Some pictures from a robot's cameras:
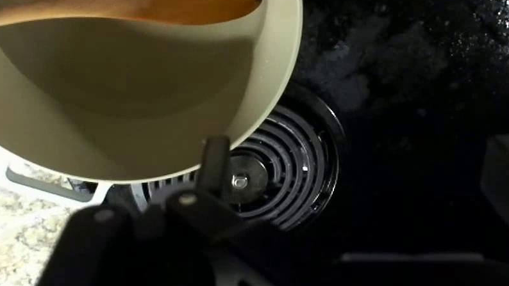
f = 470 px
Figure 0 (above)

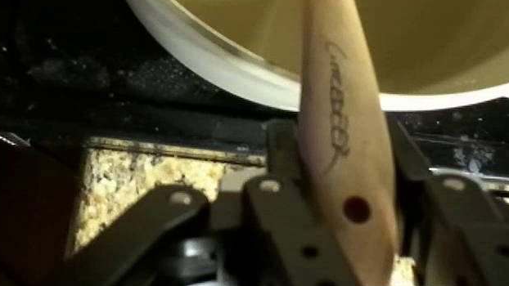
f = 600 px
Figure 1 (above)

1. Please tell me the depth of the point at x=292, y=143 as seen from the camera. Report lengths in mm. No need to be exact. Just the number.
150
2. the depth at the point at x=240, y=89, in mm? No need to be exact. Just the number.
250
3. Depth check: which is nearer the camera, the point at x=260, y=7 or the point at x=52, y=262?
point at x=260, y=7
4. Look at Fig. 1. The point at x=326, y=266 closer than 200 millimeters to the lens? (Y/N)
Y.
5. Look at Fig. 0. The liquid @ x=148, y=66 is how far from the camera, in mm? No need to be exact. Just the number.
420
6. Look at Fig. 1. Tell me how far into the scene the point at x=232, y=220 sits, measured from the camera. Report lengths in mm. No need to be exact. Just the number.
124
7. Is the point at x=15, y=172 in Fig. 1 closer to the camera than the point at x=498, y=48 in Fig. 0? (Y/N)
N.
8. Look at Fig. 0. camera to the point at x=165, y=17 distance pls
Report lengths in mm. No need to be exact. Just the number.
374
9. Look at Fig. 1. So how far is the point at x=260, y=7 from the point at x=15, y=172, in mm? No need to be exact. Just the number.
929
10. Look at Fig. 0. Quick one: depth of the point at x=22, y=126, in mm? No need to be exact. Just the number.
356
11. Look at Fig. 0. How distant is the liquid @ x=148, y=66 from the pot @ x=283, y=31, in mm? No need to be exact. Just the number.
139
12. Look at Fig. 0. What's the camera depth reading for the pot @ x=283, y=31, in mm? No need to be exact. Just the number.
345
